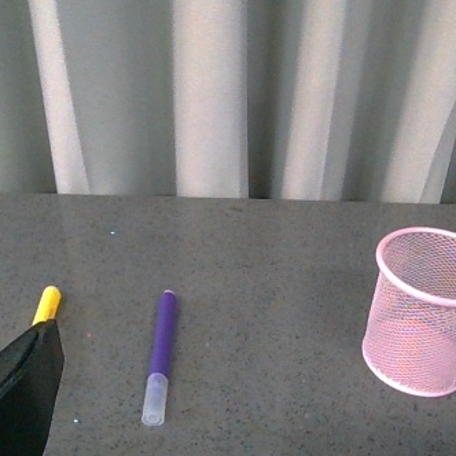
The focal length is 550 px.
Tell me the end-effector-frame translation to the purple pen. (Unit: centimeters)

left: 5.8; down: 23.3; forward: 23.3

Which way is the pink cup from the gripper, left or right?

right

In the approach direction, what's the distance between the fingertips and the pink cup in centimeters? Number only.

27.0

